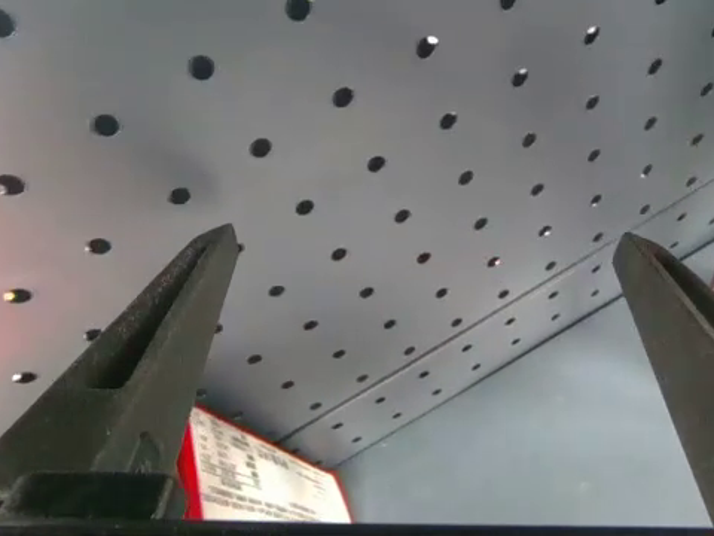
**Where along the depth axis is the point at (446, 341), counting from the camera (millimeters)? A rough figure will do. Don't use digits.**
Two hundred twenty-six millimetres.

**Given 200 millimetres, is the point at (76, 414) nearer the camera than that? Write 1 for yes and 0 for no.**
1

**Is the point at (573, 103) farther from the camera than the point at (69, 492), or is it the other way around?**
The point at (573, 103).

